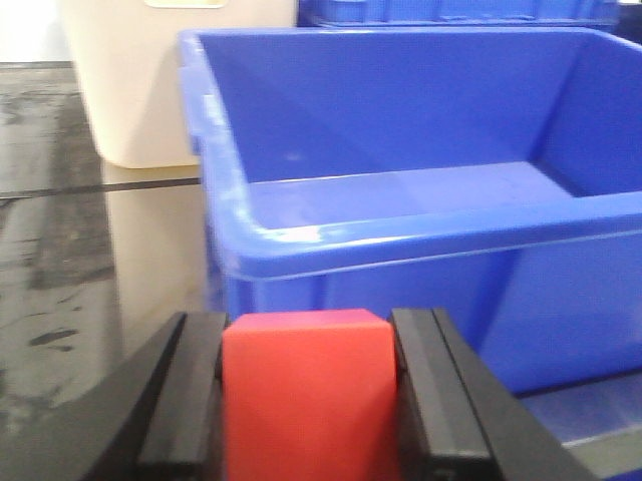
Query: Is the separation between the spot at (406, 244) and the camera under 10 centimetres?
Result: no
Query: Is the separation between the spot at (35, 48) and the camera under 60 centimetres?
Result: no
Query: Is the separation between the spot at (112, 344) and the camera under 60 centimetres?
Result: yes
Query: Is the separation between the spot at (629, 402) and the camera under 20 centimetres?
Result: no
